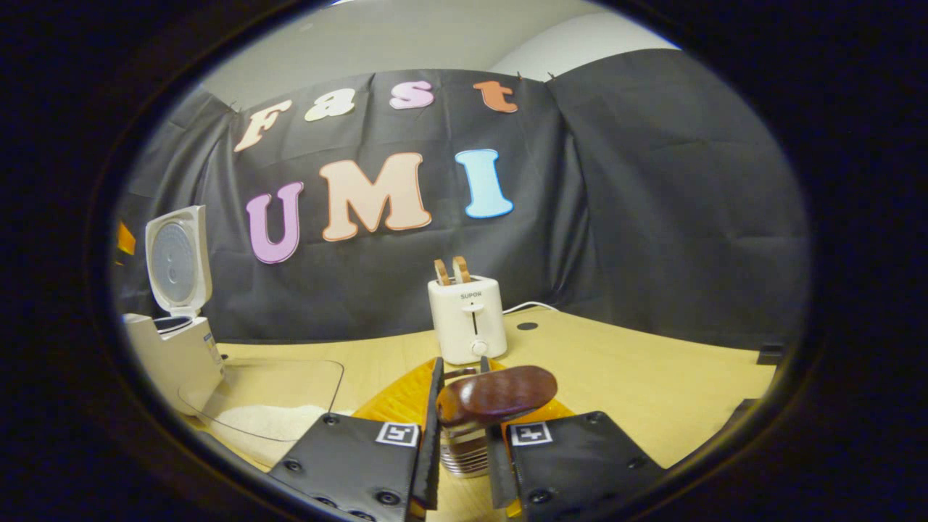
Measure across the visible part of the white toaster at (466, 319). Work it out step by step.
Actual span ~ 12.0 cm
Opposite edges: (433, 324), (501, 315)
Span in the image = sqrt((501 - 433)**2 + (324 - 315)**2) = 69 px
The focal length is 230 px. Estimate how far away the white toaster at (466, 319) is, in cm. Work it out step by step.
Distance from the camera = focal length * actual span / span in the image = 230 * 12.0 / 69 = 40.0 cm
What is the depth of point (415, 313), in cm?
71.7
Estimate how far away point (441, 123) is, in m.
0.763
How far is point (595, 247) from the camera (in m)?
0.849
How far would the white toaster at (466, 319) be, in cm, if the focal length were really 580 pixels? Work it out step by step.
Distance from the camera = focal length * actual span / span in the image = 580 * 12.0 / 69 = 100.9 cm
